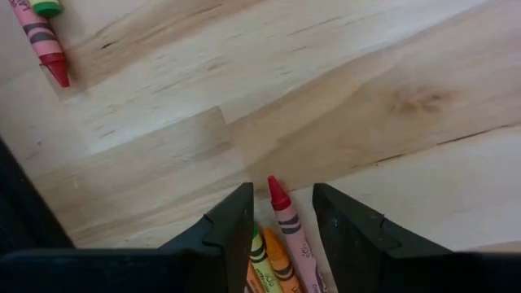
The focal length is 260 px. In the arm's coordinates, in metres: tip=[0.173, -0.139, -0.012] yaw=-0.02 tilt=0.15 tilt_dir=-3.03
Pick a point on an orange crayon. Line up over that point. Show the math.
Orange crayon: pixel (278, 255)
Spot straight below the gripper: (287, 194)
Offset right in the picture ≈ -0.002 m
Offset up in the picture ≈ -0.026 m
Picture right, in the arm's axes = (cos(yaw), sin(yaw)) = (cos(-0.02), sin(-0.02)) = (1.000, -0.020)
Picture up, in the arm's axes = (-sin(yaw), cos(yaw)) = (0.020, 1.000)
Move = offset right * picture right + offset up * picture up = -0.002 * (1.000, -0.020) + (-0.026) * (0.020, 1.000) = (-0.003, -0.026) m
Target = tip + move = (0.173, -0.139) + (-0.003, -0.026) = (0.170, -0.165) m
Distance to move = sqrt((-0.003)^2 + (-0.026)^2) = 0.026 m
Lined up before moving (within 0.02 m)? 0.026 >= 0.02, so no
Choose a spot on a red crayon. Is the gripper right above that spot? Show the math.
Red crayon: pixel (35, 24)
Spot straight below the gripper: (287, 194)
Offset right in the picture ≈ -0.098 m
Offset up in the picture ≈ 0.066 m
Picture right, in the arm's axes = (cos(yaw), sin(yaw)) = (cos(-0.02), sin(-0.02)) = (1.000, -0.020)
Picture up, in the arm's axes = (-sin(yaw), cos(yaw)) = (0.020, 1.000)
Move = offset right * picture right + offset up * picture up = -0.098 * (1.000, -0.020) + 0.066 * (0.020, 1.000) = (-0.097, 0.068) m
Target = tip + move = (0.173, -0.139) + (-0.097, 0.068) = (0.076, -0.071) m
Distance to move = sqrt((-0.097)^2 + 0.068^2) = 0.118 m
Lined up (within 0.02 m)? 0.118 >= 0.02, so no
